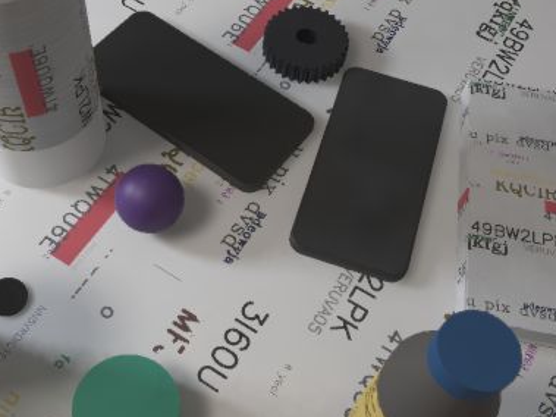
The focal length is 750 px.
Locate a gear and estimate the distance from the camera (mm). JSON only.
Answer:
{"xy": [305, 44], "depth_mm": 500}

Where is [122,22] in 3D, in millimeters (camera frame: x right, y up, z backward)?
(-106, 126, -503)

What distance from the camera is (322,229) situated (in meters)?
0.438

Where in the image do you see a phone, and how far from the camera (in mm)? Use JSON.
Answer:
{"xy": [370, 175], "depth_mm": 461}

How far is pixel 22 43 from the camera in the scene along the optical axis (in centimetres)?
33.7

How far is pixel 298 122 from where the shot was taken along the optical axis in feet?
1.559

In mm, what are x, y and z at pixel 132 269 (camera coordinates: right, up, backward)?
(-83, -35, -421)

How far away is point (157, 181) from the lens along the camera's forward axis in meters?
0.406

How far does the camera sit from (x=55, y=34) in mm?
346

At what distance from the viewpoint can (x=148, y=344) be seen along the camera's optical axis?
0.400 m

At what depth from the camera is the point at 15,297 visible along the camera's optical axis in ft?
1.322

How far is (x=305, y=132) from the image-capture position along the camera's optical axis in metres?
0.473

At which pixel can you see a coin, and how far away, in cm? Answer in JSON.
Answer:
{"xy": [6, 297], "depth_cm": 40.2}
